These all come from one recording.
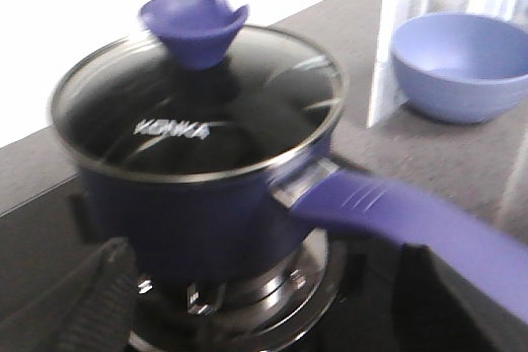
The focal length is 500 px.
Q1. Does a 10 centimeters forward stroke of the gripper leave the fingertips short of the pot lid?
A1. Yes

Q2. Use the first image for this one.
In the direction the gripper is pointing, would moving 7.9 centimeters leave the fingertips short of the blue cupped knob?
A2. Yes

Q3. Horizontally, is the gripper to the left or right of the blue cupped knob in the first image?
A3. Right

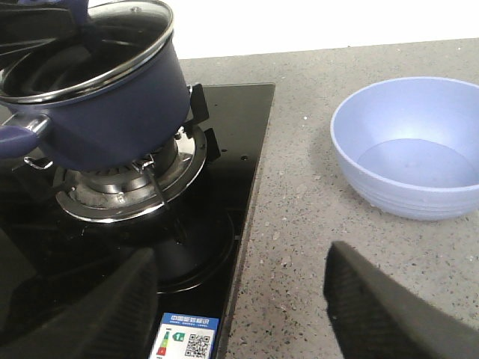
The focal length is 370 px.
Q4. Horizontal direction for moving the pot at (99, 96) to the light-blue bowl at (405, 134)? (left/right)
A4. Right

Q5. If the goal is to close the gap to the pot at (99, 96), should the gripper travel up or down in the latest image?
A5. Up

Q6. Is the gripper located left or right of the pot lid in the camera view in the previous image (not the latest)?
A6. Right

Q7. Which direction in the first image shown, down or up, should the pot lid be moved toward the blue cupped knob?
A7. Up

